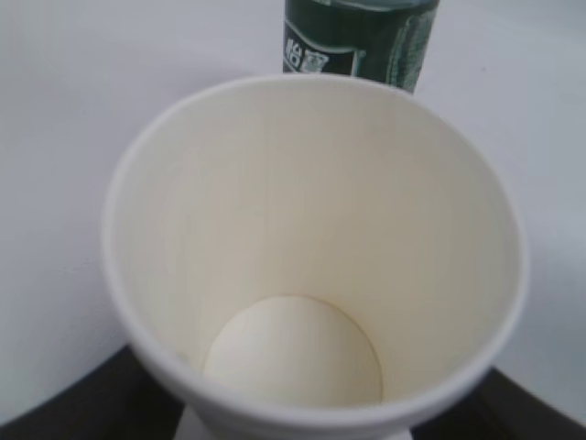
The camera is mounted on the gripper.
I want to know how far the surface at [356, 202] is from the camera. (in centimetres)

Roughly 12 centimetres.

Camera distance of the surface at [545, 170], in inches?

Roughly 9 inches.

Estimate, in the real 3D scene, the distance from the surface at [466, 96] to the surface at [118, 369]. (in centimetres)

Roughly 24 centimetres.

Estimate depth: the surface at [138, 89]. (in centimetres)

Estimated at 25 centimetres.

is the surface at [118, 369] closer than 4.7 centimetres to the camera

No.

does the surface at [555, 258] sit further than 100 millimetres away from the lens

Yes.

